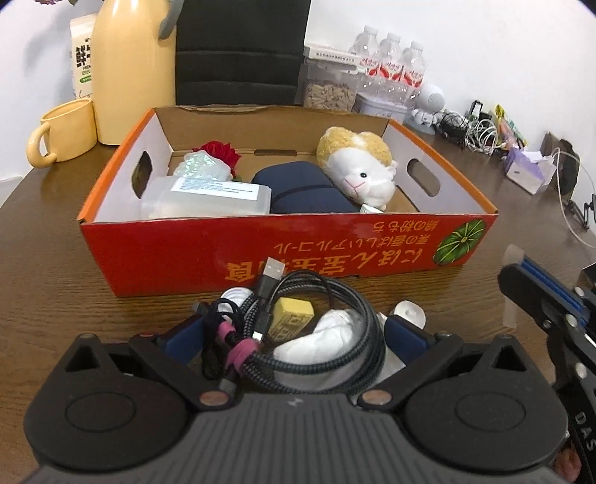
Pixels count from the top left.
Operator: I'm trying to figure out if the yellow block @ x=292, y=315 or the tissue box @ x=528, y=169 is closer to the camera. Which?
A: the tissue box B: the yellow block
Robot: B
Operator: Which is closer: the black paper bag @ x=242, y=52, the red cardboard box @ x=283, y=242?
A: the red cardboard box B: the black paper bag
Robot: A
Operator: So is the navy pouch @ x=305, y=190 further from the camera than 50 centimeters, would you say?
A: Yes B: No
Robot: B
